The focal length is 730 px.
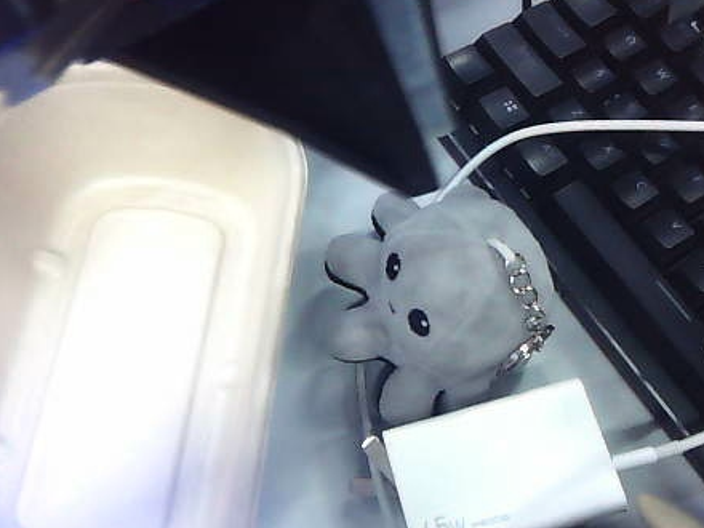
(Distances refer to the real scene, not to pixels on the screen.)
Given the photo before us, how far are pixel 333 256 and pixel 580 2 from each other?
0.484 ft

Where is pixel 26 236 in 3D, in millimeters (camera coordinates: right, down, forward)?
(-119, -10, 274)

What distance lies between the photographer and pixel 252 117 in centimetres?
15.4

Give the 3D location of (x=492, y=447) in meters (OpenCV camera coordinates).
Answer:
(0.044, 0.057, 0.224)

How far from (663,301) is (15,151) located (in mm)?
232

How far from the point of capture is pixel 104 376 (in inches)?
10.28

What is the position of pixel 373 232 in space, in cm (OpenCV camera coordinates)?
(0.9, -1.2, 29.0)

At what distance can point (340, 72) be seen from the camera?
14.8cm

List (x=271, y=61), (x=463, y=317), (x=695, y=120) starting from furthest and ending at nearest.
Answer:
(x=695, y=120)
(x=463, y=317)
(x=271, y=61)

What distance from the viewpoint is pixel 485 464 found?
0.222m

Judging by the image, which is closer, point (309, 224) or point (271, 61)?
point (271, 61)

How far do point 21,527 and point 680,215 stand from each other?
25.1cm

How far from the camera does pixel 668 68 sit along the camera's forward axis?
28.3 centimetres

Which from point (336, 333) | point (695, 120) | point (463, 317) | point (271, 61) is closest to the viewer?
point (271, 61)

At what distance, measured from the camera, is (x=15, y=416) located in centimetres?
25.4

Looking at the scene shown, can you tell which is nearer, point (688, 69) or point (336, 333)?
point (336, 333)

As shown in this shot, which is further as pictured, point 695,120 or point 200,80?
point 695,120

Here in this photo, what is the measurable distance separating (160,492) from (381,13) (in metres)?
0.177

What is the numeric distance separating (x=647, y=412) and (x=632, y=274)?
0.177 feet

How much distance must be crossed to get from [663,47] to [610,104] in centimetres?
3.4

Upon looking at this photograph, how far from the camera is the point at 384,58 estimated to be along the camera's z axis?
14.6 cm

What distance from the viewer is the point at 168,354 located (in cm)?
26.5

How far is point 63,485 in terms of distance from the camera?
0.246m
